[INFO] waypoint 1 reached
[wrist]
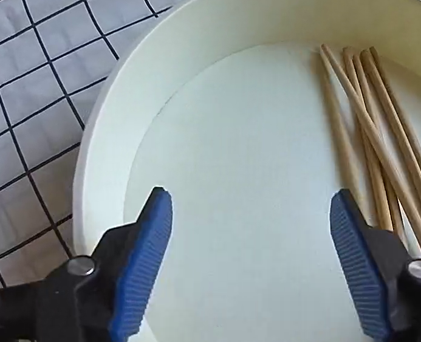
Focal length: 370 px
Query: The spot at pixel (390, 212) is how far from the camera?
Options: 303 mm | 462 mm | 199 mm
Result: 199 mm
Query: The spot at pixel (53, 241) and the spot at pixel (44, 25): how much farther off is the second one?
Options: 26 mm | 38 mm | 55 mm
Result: 55 mm
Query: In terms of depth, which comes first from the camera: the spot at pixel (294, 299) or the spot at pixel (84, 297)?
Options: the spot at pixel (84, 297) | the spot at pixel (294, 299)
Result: the spot at pixel (84, 297)
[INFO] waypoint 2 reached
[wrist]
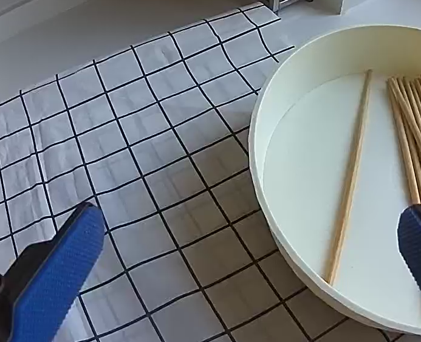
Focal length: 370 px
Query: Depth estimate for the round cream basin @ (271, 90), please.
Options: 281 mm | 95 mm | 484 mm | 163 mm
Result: 281 mm
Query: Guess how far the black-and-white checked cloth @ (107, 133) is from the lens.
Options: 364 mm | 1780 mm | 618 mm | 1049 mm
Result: 364 mm
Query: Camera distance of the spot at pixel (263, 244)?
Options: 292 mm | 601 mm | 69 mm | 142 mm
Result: 292 mm
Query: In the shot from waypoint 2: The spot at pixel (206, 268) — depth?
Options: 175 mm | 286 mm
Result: 286 mm
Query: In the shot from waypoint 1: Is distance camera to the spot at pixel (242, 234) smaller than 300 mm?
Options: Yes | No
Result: Yes
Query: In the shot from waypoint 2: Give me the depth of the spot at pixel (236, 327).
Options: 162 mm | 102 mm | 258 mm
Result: 258 mm
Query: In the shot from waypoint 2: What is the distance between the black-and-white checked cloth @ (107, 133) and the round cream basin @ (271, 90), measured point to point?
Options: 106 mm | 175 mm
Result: 175 mm
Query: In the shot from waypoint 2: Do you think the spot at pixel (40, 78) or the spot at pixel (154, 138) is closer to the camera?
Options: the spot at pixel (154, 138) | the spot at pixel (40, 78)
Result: the spot at pixel (154, 138)
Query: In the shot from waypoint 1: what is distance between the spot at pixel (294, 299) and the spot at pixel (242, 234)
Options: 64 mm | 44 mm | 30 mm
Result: 44 mm
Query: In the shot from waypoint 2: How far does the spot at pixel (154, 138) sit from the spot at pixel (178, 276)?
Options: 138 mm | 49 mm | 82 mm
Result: 138 mm
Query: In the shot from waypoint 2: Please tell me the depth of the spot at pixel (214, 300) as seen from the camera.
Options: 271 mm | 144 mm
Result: 271 mm
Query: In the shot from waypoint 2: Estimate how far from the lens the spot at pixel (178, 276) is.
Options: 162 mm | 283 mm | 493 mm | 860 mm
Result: 283 mm
